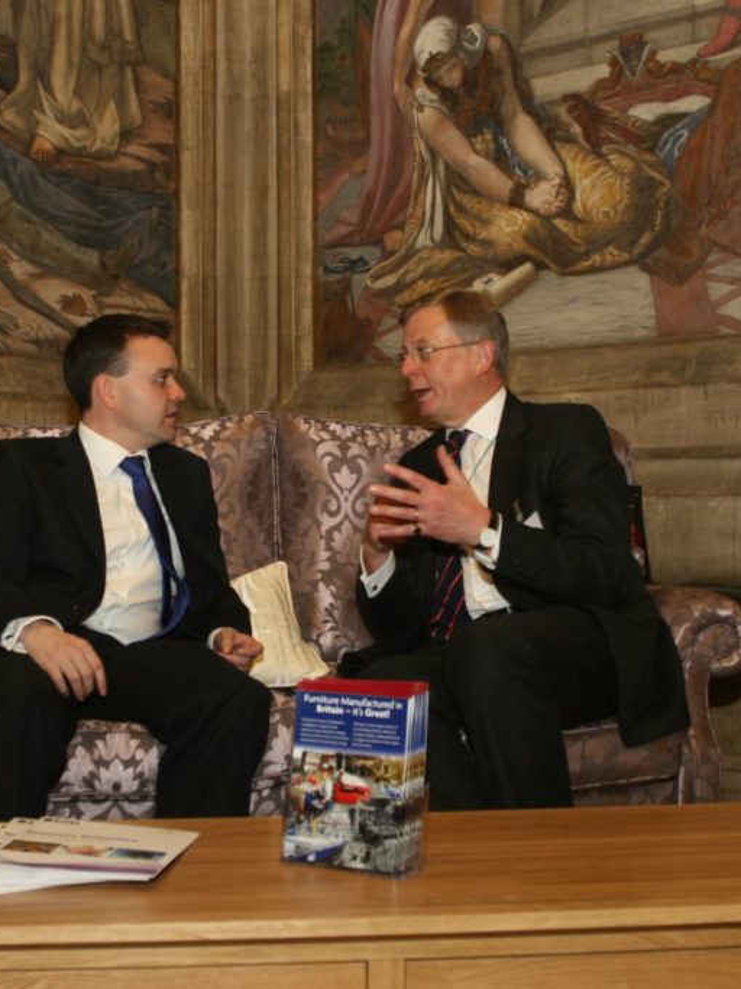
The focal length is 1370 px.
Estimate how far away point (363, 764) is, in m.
1.938
